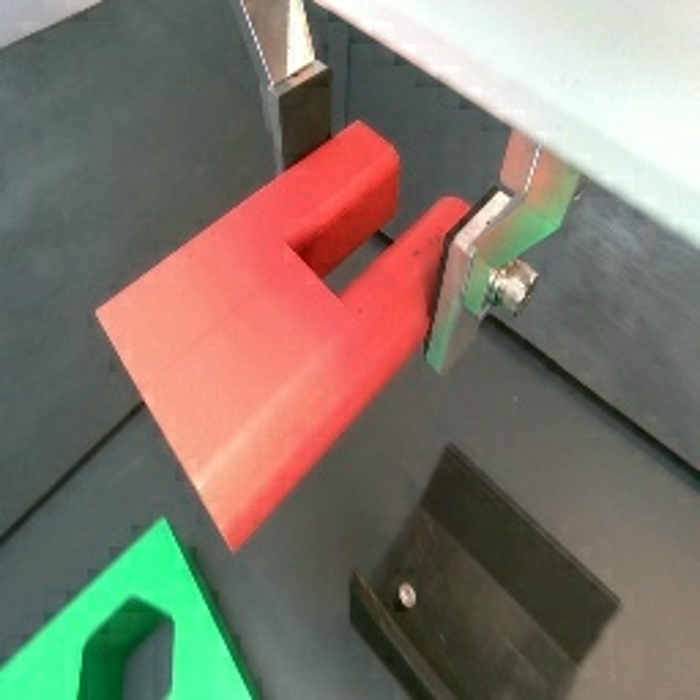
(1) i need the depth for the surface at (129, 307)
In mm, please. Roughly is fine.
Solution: 123 mm.
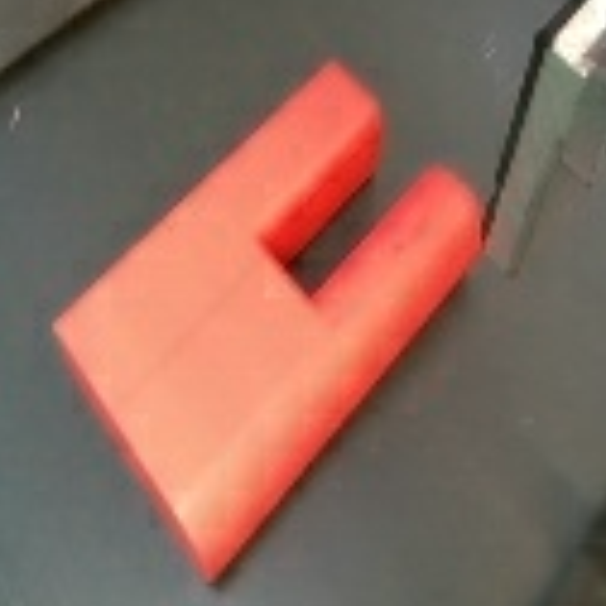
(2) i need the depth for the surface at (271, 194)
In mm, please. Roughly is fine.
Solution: 206 mm.
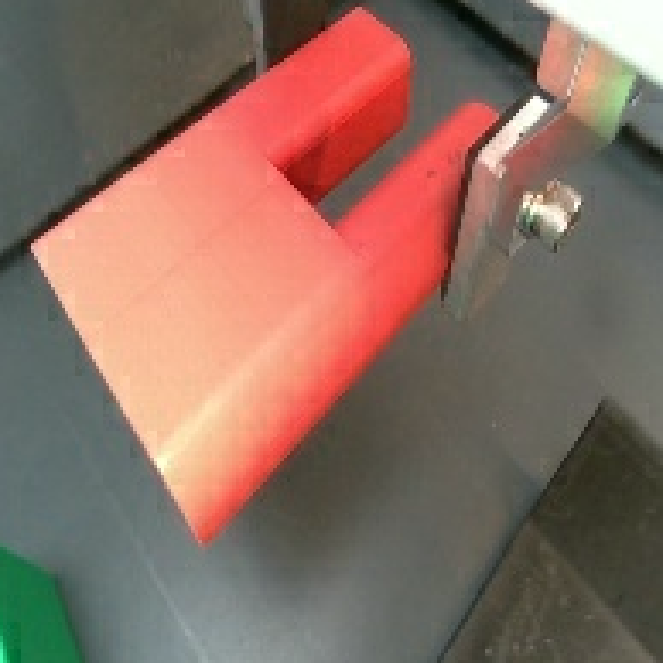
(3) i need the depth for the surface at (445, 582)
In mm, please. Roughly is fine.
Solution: 184 mm.
